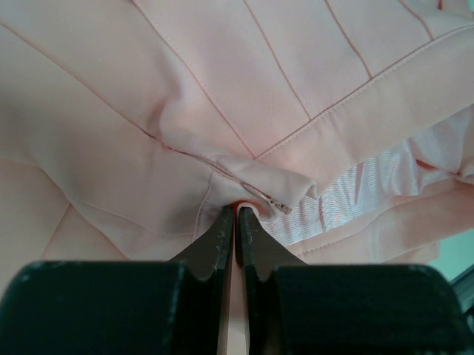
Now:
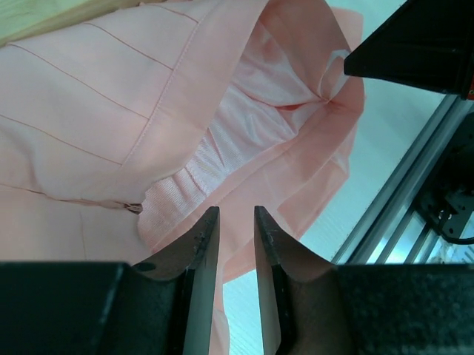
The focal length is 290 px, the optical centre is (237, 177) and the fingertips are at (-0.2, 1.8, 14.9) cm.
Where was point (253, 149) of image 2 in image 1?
[381, 195]
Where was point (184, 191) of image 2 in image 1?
[304, 214]
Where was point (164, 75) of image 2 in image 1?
[357, 79]
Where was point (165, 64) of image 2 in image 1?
[367, 66]
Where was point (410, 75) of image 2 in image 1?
out of view
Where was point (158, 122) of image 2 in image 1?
[319, 129]
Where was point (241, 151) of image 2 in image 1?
[375, 194]
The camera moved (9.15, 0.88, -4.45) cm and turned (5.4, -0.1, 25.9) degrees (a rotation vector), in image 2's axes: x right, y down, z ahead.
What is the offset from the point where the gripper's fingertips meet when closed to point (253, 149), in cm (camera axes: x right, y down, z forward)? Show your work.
In image 1: (381, 195)
Lens distortion: small
Without the rotation = (381, 195) rotated by (-5.4, 0.1, -25.9) degrees = (381, 157)
Parallax in x = 381 − 253 = 128 px
Pixels from centre = 381 − 237 = 144 px
Depth = (focal length × move right − pixels from centre × move ahead) / parallax = (290 × 9.15 − 144 × (-4.45)) / 128 = (2653.5 − (-640.8)) / 128 = 3294.3 / 128 = 25.7 cm
Right of the camera = (x − centre x) × depth / focal length = (253 − 237) × 25.7 / 290 = 1.4 cm
Down from the camera = (y − centre y) × depth / focal length = (149 − 177) × 25.7 / 290 = -2.5 cm
From the fingertips = (right, down, depth) − fingertips = (1.4, -2.5, 25.7) − (-0.2, 1.8, 14.9) = (1.6, -4.3, 10.8) cm
If I closed now, would that point be between the fingertips? no
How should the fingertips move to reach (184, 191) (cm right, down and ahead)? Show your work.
In image 1: (304, 214)
Lens distortion: small
Without the rotation = (304, 214) rotated by (-5.4, 0.1, -25.9) degrees = (321, 208)
Parallax in x = 321 − 184 = 137 px
Pixels from centre = 321 − 237 = 84 px
Depth = (focal length × move right − pixels from centre × move ahead) / parallax = (290 × 9.15 − 84 × (-4.45)) / 137 = (2653.5 − (-373.8)) / 137 = 3027.3 / 137 = 22.1 cm
Right of the camera = (x − centre x) × depth / focal length = (184 − 237) × 22.1 / 290 = -4.0 cm
Down from the camera = (y − centre y) × depth / focal length = (191 − 177) × 22.1 / 290 = 1.1 cm
From the fingertips = (right, down, depth) − fingertips = (-4.0, 1.1, 22.1) − (-0.2, 1.8, 14.9) = (-3.8, -0.7, 7.2) cm
If I closed now, would that point be between the fingertips? no
